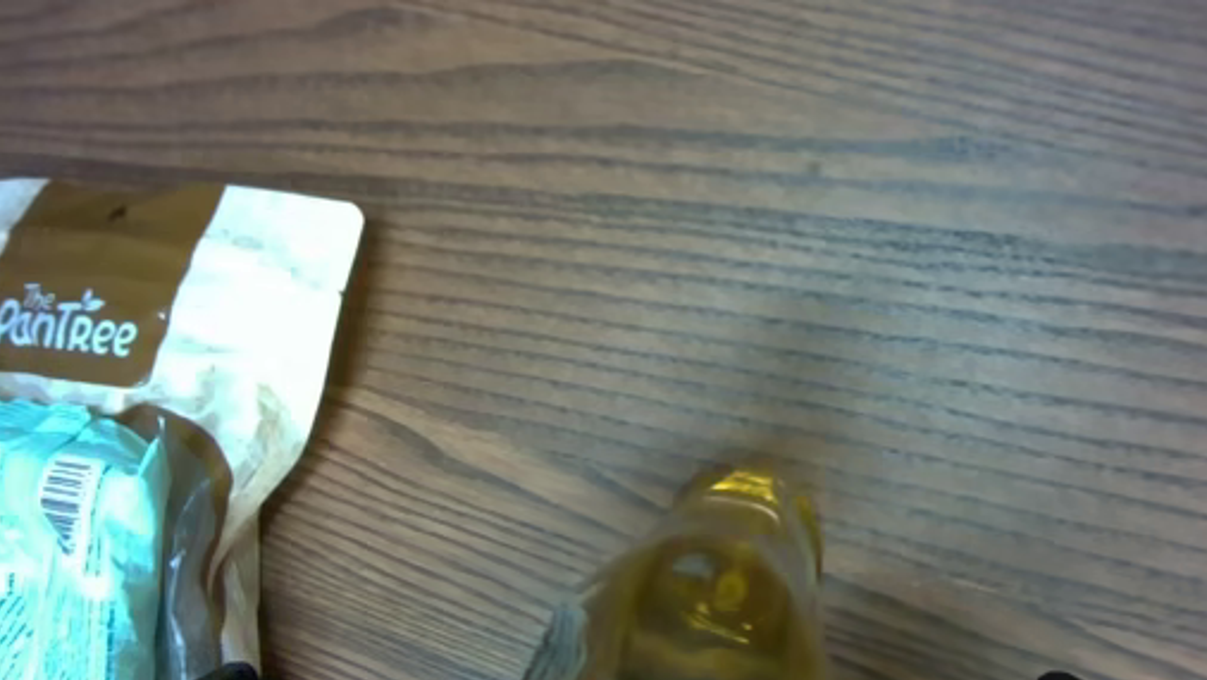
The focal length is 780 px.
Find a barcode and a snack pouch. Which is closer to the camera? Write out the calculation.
Barcode: pixel (65, 497), depth ~ 19.7 cm
Snack pouch: pixel (130, 311), depth ~ 21.8 cm
Compare the depths: 19.7 < 21.8
Closer to the camera: barcode
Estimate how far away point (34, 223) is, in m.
0.24
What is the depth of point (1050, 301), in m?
0.21
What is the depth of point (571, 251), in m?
0.23
